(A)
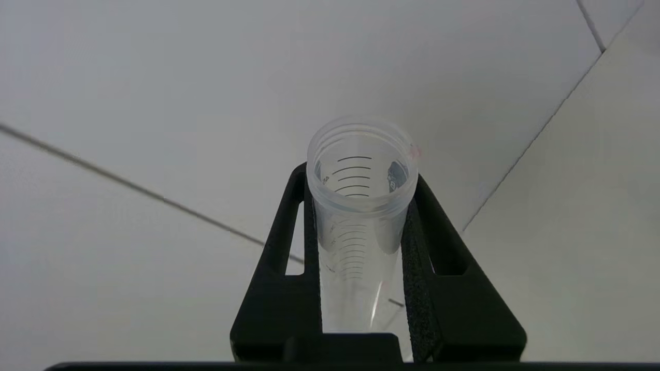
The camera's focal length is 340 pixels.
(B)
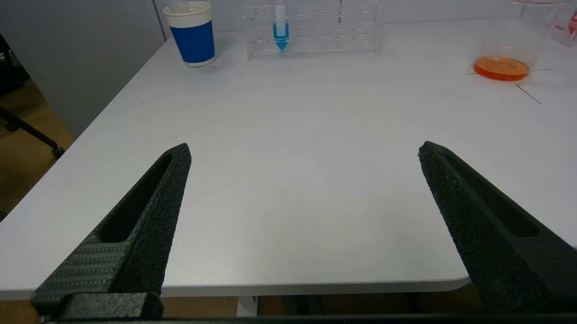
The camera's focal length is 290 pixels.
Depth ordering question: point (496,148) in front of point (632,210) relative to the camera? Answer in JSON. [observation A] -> {"estimate": false}
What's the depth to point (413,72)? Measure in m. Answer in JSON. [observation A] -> {"estimate_m": 0.323}
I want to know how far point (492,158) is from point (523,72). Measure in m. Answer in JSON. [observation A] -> {"estimate_m": 0.101}
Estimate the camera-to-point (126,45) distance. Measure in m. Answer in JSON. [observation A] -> {"estimate_m": 0.240}
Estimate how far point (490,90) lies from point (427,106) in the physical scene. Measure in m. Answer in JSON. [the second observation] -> {"estimate_m": 0.108}
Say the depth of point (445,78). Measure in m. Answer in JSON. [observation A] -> {"estimate_m": 0.337}
